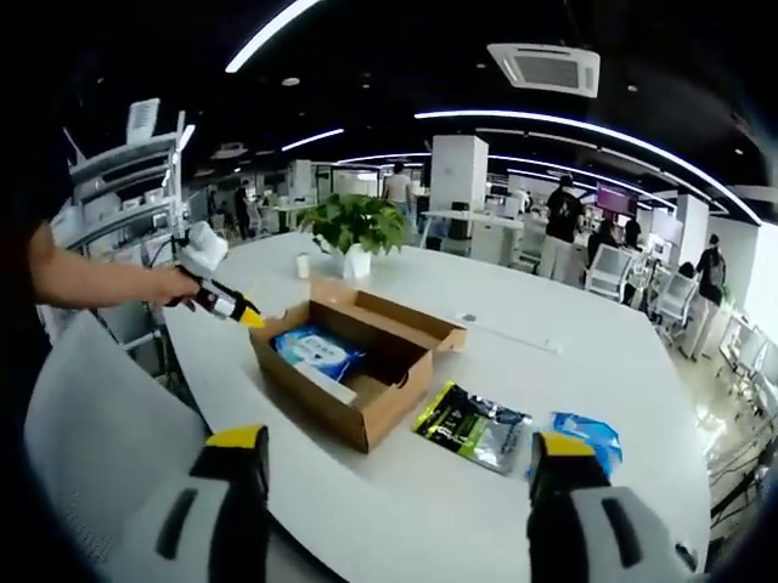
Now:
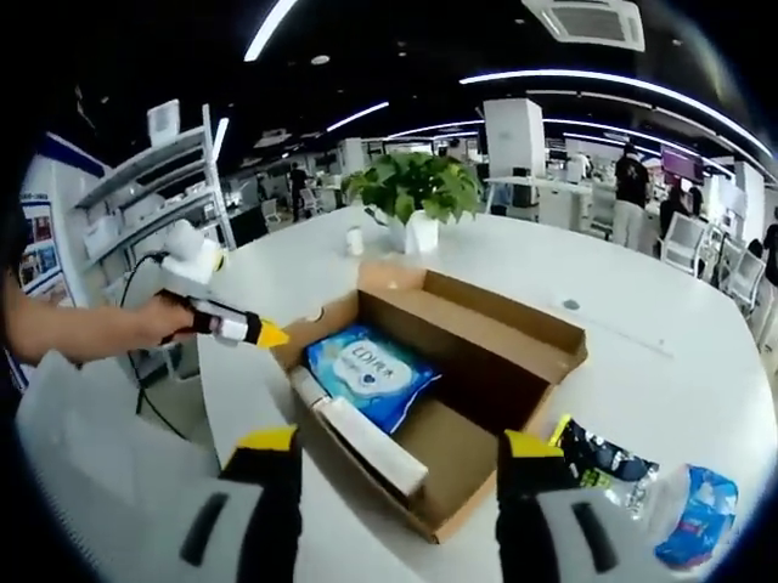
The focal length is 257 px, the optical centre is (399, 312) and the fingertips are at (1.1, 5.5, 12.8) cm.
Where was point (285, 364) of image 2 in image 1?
[259, 345]
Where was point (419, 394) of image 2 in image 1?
[351, 363]
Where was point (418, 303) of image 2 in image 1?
[351, 310]
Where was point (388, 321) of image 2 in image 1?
[330, 322]
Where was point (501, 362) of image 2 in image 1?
[403, 341]
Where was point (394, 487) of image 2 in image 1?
[338, 403]
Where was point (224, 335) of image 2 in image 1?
[216, 309]
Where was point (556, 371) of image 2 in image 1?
[435, 345]
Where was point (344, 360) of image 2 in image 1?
[300, 346]
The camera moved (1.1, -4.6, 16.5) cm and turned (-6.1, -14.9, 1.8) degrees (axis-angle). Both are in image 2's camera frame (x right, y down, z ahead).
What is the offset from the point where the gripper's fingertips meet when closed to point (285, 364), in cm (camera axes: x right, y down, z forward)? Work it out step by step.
Same point in image 1: (259, 345)
Lens distortion: too large to triangulate
Estimated depth: about 32.0 cm
Right of the camera: about -15.6 cm
Down from the camera: about 7.1 cm
Offset = (right, down, depth) - fingertips = (-15.6, 7.1, 32.0) - (1.1, 5.5, 12.8) = (-16.7, 1.6, 19.2) cm
Is that point where the fingertips would close? no
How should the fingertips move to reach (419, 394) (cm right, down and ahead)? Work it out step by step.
Same point in image 1: (351, 363)
Lens distortion: small
With the camera's turn undone = (351, 363) rotated by (6.1, 14.9, -1.8) degrees = (420, 335)
Shift in y = 335 - 394 = -59 px
Pixels from centre = 335 - 312 = 23 px
Depth = (focal length * move down - pixels from centre * move ahead) / shift = (257 * (-4.6) - 23 * 16.5) / (-59) = (-1182.2 - 379.5) / (-59) = -1561.7 / (-59) = 26.5 cm
Right of the camera: about 2.1 cm
Down from the camera: about 8.7 cm
Offset = (right, down, depth) - fingertips = (2.1, 8.7, 26.5) - (1.1, 5.5, 12.8) = (1.0, 3.2, 13.7) cm
Is that point where the fingertips would close? no
